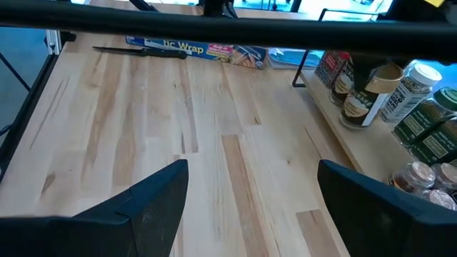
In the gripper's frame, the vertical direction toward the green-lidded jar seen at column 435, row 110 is down.
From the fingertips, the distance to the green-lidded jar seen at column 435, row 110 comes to 0.405 m.
